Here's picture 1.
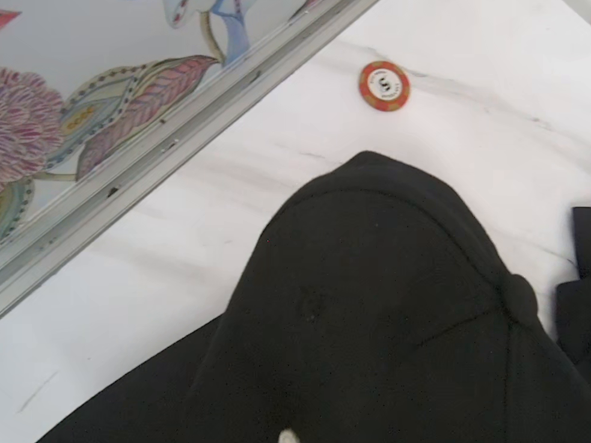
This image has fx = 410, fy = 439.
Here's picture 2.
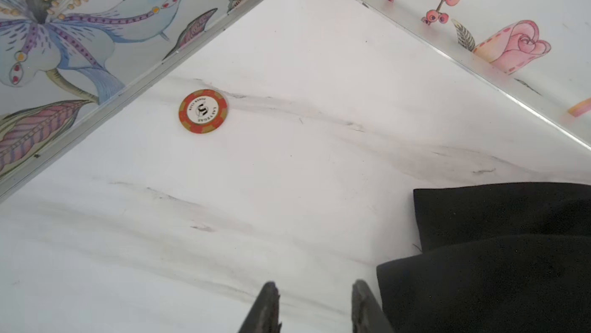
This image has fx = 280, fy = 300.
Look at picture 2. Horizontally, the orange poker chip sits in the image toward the left.
